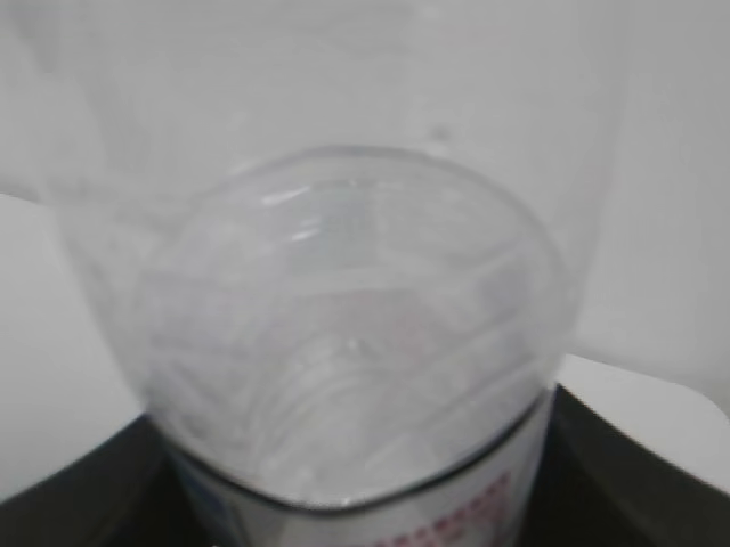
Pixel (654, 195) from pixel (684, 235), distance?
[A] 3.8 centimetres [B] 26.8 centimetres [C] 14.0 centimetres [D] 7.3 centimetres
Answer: A
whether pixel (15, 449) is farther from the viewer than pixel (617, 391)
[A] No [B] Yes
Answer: A
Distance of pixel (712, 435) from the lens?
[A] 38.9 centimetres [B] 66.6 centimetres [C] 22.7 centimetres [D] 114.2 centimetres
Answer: A
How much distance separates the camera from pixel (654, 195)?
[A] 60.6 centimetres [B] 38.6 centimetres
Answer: B
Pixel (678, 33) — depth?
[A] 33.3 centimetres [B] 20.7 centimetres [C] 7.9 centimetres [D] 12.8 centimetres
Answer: A
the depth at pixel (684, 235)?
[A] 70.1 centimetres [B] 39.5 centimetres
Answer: B
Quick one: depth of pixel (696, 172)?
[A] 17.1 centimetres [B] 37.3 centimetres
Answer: B
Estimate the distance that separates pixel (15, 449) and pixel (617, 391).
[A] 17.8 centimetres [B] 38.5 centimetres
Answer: B
